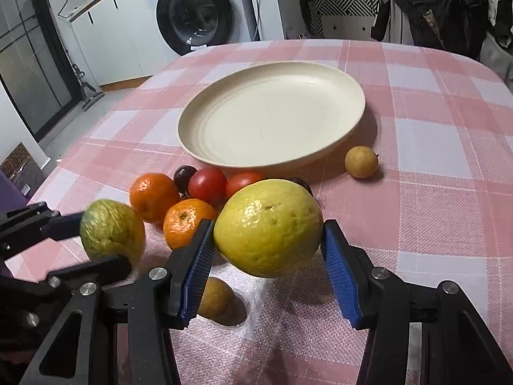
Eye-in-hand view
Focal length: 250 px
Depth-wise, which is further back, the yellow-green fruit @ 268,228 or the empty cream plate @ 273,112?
The empty cream plate is deeper.
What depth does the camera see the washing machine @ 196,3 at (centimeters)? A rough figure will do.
About 118 centimeters.
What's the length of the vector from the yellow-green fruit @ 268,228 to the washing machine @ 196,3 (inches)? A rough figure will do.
Best guess: 60 inches.
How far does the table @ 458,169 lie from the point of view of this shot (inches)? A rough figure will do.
That's 7 inches.
